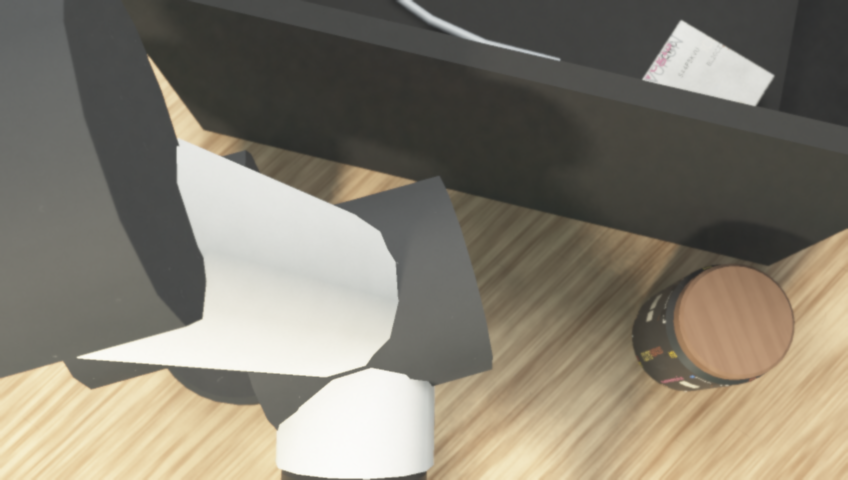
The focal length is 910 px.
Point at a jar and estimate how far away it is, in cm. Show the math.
Pixel: (714, 328)
Endpoints: (704, 267), (721, 386)
Span in pixels = √((721 − 704)² + (386 − 267)²) = 120 px
Actual span ≈ 6.8 cm
Depth = focal length × actual span / span in pixels = 910 × 6.8 / 120 = 51.6 cm
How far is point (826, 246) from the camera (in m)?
0.62
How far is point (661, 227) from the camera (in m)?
0.59
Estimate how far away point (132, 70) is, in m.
0.22
